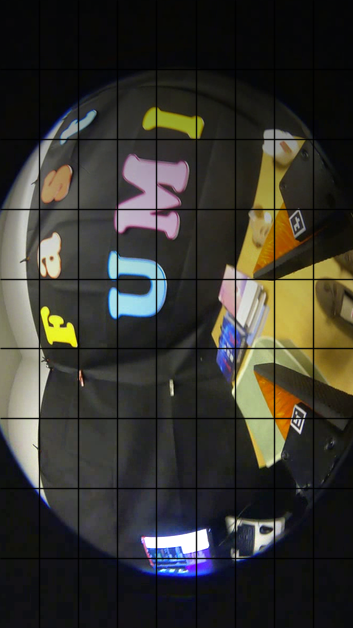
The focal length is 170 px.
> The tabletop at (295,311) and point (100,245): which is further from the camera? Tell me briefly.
Looks like point (100,245).
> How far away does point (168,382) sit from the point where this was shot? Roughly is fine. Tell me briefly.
1.19 m from the camera.
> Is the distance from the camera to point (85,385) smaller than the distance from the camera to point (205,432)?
Nope.
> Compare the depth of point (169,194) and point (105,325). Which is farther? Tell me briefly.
point (105,325)
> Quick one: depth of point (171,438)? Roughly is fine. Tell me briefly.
0.85 m.
